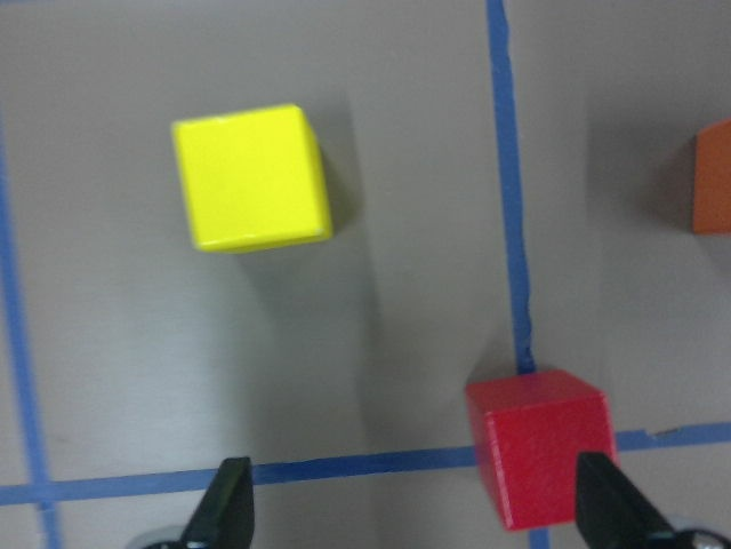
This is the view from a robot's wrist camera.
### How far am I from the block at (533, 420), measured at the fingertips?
0.071 metres

